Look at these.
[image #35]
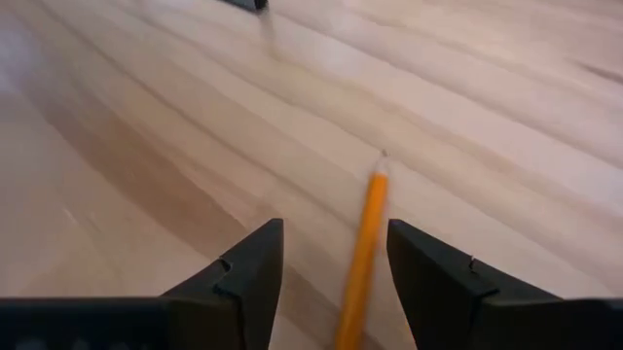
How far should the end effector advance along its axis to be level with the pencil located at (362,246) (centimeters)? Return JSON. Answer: {"result_cm": 0.8}
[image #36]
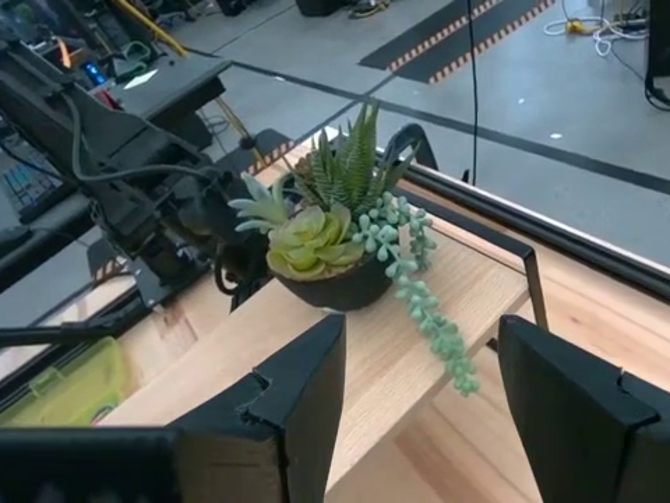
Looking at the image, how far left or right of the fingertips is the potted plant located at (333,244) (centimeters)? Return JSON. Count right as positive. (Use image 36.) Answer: {"right_cm": -4.7}
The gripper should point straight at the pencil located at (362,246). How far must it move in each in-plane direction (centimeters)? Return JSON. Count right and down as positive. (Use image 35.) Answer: {"right_cm": 1.0, "down_cm": 1.1}
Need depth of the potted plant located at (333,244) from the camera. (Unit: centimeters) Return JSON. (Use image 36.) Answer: {"result_cm": 31.9}
